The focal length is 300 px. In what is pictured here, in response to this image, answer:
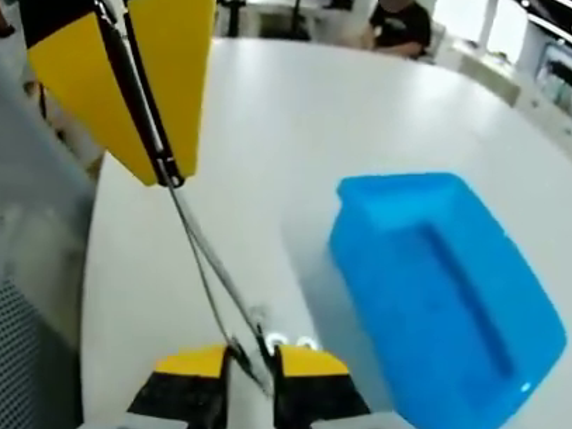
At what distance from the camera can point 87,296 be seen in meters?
0.151

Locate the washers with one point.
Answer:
[277, 338]

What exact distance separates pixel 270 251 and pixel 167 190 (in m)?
0.100

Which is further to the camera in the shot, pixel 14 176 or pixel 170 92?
pixel 14 176

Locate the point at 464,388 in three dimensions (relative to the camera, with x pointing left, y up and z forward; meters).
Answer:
(-0.120, -0.114, 0.145)

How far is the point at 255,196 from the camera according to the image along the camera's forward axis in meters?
0.244

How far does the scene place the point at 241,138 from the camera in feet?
0.995

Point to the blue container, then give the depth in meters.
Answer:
(444, 289), 0.202 meters

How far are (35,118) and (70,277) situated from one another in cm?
12.2

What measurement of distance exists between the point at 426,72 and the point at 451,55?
87.73 inches

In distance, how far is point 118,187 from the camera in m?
0.223

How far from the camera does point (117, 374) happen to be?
0.125 meters

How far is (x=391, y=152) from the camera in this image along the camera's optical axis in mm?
339

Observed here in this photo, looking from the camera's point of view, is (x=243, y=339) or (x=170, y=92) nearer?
(x=170, y=92)

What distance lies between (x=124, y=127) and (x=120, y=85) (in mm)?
10

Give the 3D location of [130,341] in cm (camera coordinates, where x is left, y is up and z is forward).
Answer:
(8.5, -7.3, 14.0)

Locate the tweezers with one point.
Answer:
(204, 262)

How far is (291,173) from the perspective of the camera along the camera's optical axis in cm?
27.4

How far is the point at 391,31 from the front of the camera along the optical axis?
170.9cm

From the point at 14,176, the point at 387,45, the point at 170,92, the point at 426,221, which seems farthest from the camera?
the point at 387,45
